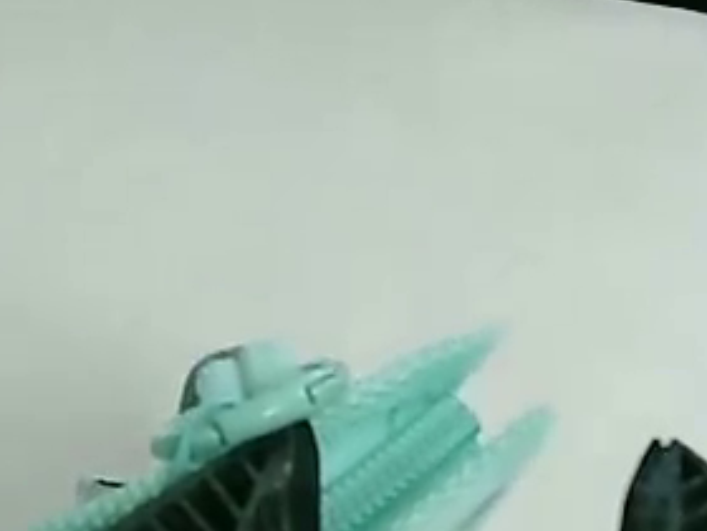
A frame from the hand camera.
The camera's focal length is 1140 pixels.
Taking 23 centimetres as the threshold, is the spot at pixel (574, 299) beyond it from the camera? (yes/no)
Yes
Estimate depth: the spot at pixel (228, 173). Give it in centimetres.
37.0 centimetres
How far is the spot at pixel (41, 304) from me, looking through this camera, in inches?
13.6 inches
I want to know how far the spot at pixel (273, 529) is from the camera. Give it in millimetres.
125 millimetres
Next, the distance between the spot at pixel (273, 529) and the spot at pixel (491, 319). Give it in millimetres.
224 millimetres
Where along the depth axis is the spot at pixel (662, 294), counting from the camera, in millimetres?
346 millimetres
